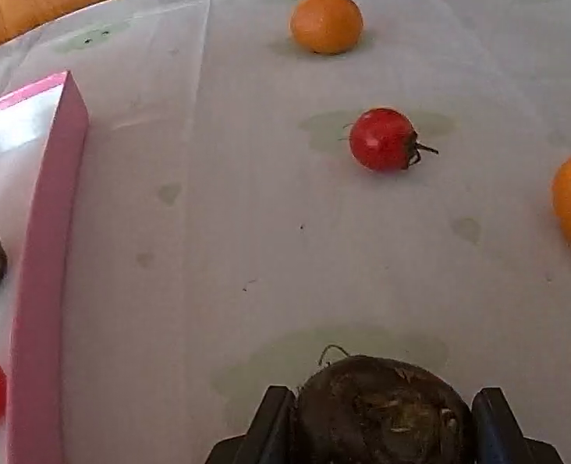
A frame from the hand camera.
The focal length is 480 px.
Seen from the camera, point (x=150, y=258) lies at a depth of 17.3 cm.
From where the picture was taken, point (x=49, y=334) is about 14.0 cm away.
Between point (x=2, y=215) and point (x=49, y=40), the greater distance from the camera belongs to point (x=49, y=40).
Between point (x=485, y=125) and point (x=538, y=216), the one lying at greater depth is point (x=485, y=125).
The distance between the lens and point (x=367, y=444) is 9.4 cm.
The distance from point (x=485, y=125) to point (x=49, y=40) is 35.7 cm.
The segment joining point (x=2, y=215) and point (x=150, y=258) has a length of 9.2 cm.
